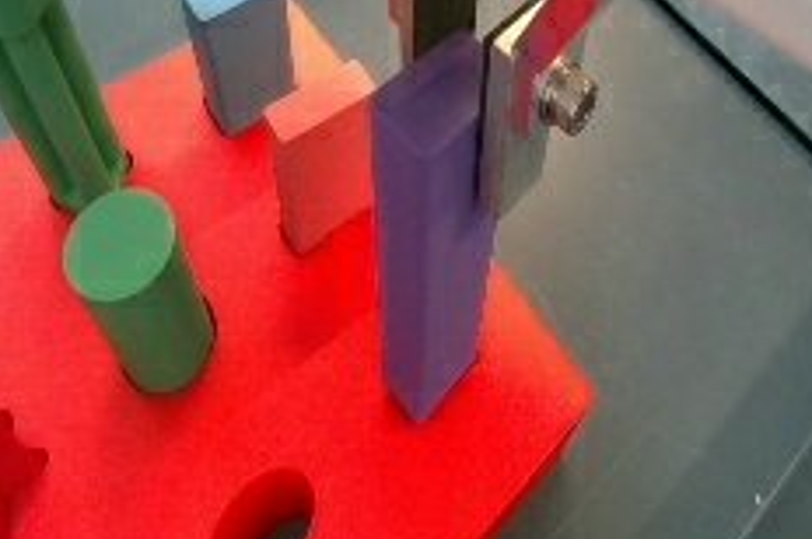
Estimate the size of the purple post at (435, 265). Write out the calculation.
Physical size ≈ 10.1 cm
Edges: (425, 59), (442, 398)
Apparent size = √((442 − 425)² + (398 − 59)²) = 339 px
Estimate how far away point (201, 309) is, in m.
0.198
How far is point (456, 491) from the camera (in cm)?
19.5
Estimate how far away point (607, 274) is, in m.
0.303
